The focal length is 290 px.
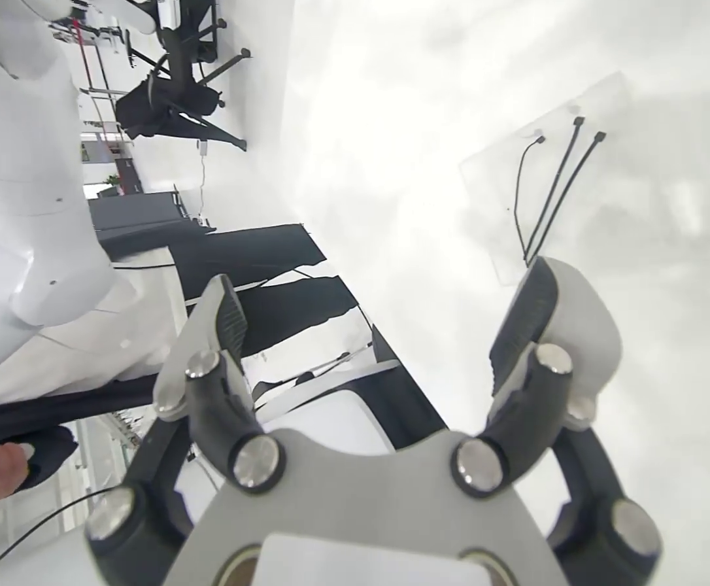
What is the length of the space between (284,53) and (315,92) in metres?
1.585

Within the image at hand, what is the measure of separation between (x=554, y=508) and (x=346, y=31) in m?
0.493

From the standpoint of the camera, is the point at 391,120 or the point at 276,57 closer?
the point at 391,120

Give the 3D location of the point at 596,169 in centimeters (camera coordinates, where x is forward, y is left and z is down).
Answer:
(16.0, -14.7, -7.5)

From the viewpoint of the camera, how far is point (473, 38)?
0.186 meters

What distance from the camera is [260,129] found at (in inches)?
78.17

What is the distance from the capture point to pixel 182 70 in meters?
1.863

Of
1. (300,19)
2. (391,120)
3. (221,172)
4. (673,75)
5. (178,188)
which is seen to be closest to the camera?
(673,75)

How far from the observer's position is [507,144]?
0.192m

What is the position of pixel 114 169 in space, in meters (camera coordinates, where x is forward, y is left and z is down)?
(4.889, 4.020, -2.099)

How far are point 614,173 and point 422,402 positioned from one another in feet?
2.116

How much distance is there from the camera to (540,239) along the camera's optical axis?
0.649 feet

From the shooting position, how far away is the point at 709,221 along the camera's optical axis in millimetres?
133

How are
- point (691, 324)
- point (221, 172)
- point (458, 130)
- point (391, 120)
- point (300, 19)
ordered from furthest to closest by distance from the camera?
point (221, 172), point (300, 19), point (391, 120), point (458, 130), point (691, 324)

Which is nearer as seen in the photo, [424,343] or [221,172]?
[424,343]

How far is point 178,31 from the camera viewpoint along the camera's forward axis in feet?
6.330

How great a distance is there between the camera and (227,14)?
6.125 feet

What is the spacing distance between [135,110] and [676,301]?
8.579ft

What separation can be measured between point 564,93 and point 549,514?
0.338m

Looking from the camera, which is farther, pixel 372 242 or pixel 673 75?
pixel 372 242

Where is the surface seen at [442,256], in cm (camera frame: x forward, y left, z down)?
(27.3, -8.5, -3.6)

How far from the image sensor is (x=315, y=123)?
0.367 metres

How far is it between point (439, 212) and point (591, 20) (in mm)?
154
